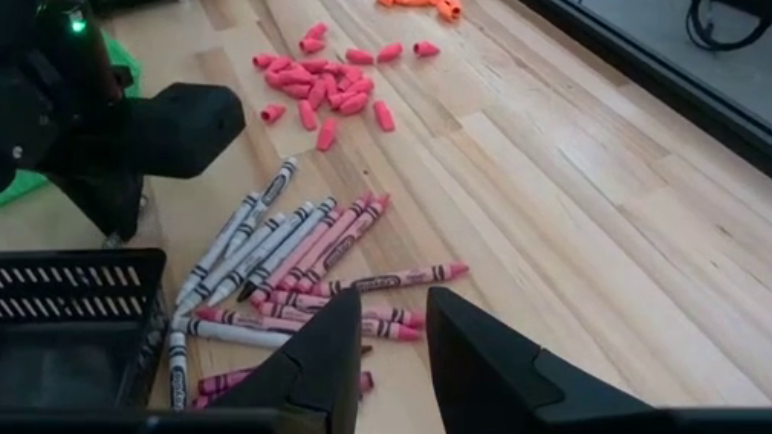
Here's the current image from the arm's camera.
Whether the black basket seen at (6, 330) is to the gripper's right.
Answer: No.
Vertically, in the tool's frame, how far is it from the tool tip's line to the black basket seen at (6, 330) in mm?
Answer: 103 mm down.
Tell me the along-axis distance from the gripper's tips to the thin crayon seen at (366, 219). [mm]
Answer: 206 mm.
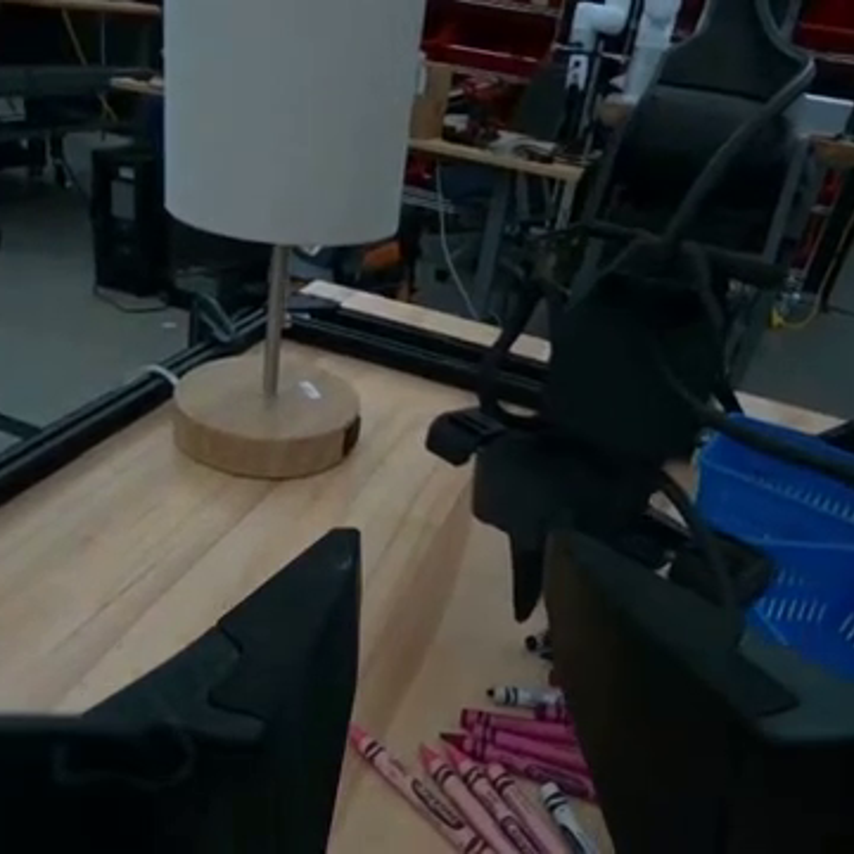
Whether the lamp seen at (285, 69) is to the gripper's right.
Answer: No.
Vertically, in the tool's frame, how far is it from the tool tip's line to the crayon seen at (435, 807) in mm?
Answer: 210 mm down.
Tell me the along-axis distance from the gripper's tips to the crayon seen at (435, 807). [mm]
Answer: 160 mm.
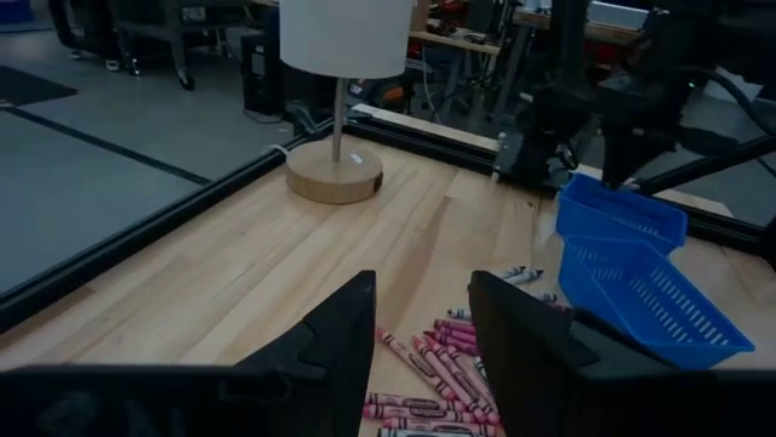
Whether the lamp seen at (343, 35) is to the gripper's right.
Answer: No.
Vertically, in the tool's frame, how far is it from the tool tip's line to the crayon seen at (410, 358) in mm?
Answer: 172 mm down.
Tell me the along-axis distance from the gripper's tips to the lamp seen at (343, 35). [mm]
Answer: 369 mm.
